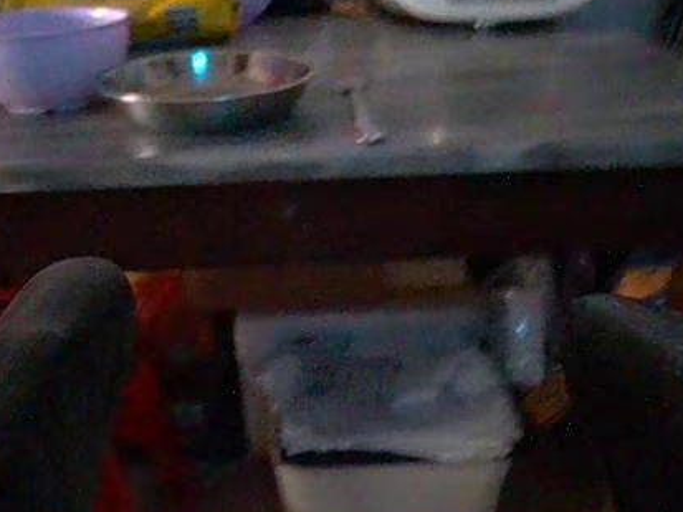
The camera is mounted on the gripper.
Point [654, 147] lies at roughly 43.5 cm from the camera.
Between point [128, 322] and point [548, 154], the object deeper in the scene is point [548, 154].
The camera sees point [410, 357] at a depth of 92.4 cm.
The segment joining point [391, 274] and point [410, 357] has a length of 12.1 cm.
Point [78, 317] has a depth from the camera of 8.0 cm.
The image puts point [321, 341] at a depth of 95.9 cm.
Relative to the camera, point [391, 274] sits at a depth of 96.2 cm.
